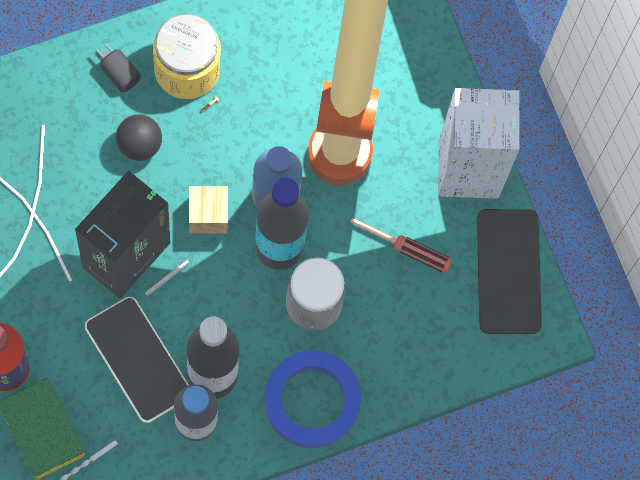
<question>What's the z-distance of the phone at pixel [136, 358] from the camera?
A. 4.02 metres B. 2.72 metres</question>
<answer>B</answer>
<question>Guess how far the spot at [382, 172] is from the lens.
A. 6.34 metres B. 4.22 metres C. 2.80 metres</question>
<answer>C</answer>
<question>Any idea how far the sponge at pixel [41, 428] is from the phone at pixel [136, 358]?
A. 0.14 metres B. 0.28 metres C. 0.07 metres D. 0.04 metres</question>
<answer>A</answer>
